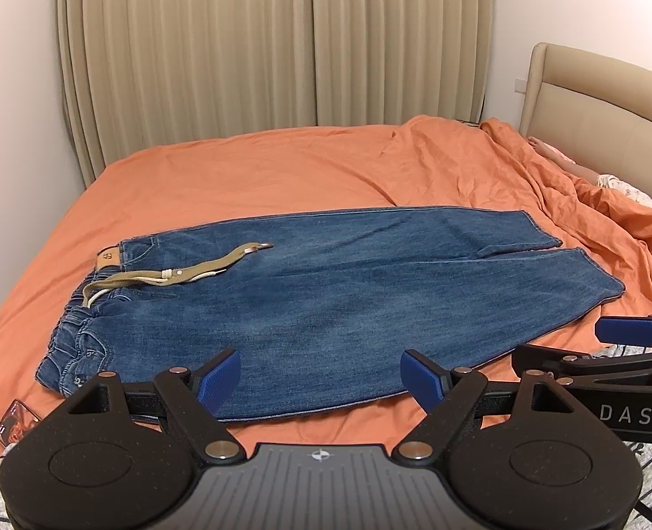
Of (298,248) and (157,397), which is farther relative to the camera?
(298,248)

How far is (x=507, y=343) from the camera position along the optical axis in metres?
0.39

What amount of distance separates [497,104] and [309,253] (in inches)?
78.87

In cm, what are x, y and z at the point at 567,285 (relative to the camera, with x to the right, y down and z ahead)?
(44.5, 3.2, 48.9)

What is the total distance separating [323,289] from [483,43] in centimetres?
216.5

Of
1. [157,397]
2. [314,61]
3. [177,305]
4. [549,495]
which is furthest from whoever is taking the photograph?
[314,61]

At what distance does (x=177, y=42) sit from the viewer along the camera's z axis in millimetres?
1213

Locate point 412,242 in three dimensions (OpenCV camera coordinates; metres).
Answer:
(0.162, -0.042, 0.606)

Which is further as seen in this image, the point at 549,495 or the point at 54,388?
the point at 54,388

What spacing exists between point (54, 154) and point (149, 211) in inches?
40.91

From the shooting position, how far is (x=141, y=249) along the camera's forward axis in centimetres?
54.2

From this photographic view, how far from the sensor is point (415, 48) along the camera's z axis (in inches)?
61.91

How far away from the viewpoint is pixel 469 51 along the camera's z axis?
5.441ft

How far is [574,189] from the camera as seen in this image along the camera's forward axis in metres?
0.74

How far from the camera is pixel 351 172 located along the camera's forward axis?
84.6cm

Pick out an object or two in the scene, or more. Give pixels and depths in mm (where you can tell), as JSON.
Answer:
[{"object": "bunched orange duvet", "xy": [583, 193], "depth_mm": 720}, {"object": "tan drawstring belt", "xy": [178, 277], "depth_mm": 490}, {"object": "beige headboard", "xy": [601, 105]}, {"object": "orange bed sheet", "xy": [275, 175], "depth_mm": 822}]

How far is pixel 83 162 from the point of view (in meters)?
1.29

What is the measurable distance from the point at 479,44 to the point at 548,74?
590 mm
